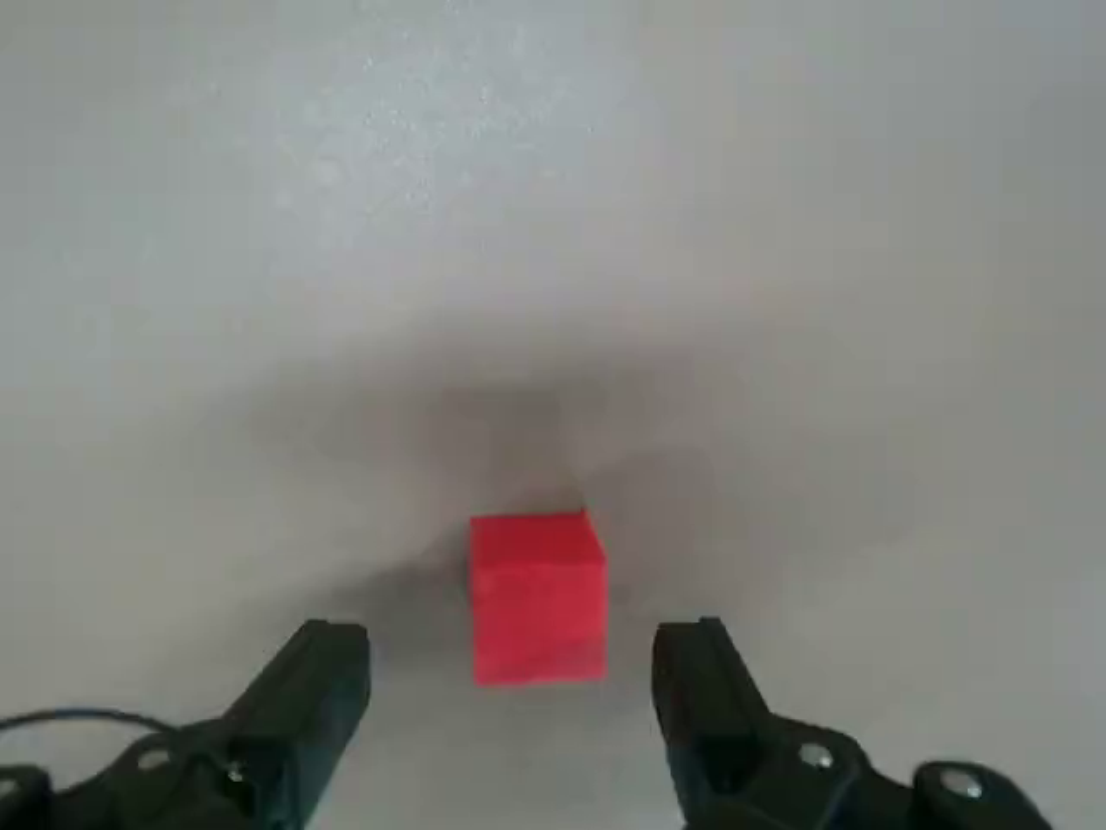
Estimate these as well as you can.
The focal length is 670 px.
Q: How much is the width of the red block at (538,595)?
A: About 3 centimetres.
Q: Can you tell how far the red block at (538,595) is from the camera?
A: Depth: 17 centimetres.
